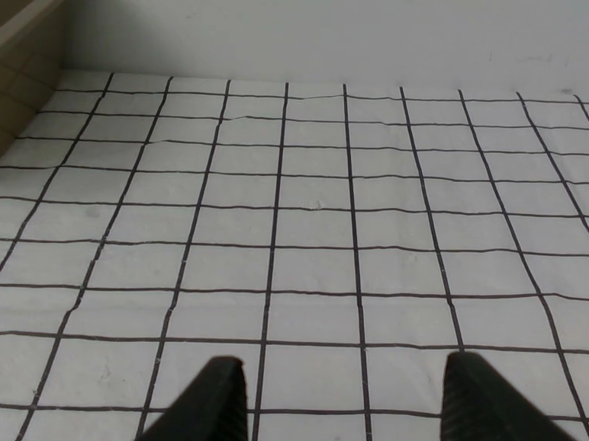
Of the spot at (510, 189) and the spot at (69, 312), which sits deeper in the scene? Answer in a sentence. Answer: The spot at (510, 189) sits farther back.
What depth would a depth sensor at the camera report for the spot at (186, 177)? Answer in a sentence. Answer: It's 45.9 cm away.
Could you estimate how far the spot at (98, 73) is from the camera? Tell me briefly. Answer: Approximately 59.0 cm.
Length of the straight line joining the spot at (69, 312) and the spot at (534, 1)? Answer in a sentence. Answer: I get 41.2 cm.
